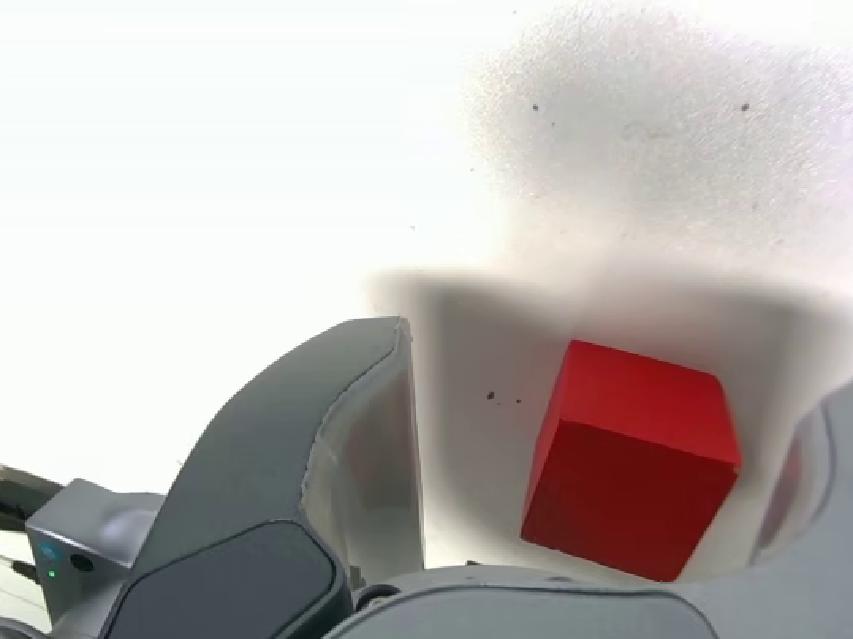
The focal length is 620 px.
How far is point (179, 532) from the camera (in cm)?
7.7
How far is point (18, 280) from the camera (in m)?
0.221
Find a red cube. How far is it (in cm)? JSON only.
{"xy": [636, 462], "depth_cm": 13.8}
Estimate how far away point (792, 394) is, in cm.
16.0
